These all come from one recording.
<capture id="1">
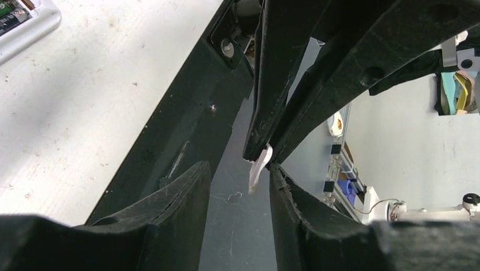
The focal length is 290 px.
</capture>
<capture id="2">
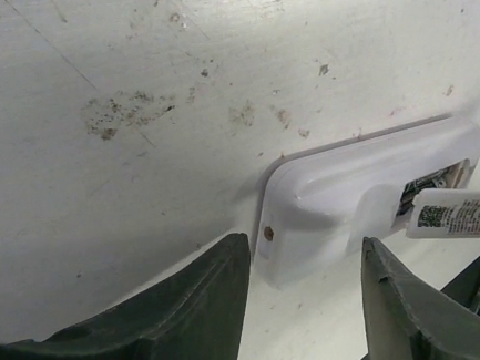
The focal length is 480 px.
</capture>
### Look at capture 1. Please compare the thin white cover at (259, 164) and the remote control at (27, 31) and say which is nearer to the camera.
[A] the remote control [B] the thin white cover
B

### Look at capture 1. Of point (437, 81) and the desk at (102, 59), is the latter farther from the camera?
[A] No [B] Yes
A

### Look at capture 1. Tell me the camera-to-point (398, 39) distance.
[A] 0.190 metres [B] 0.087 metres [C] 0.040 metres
B

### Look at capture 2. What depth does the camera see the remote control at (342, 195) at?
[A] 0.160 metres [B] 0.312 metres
A

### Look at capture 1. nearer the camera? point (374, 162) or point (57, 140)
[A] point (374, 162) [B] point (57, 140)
B

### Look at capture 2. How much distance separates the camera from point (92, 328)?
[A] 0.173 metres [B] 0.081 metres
B

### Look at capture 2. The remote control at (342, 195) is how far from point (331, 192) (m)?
0.005 metres

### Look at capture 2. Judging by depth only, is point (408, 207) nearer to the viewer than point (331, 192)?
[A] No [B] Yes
A

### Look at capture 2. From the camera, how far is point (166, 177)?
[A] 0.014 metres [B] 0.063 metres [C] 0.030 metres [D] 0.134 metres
D

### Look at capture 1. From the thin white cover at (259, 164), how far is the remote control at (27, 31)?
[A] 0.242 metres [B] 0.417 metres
A

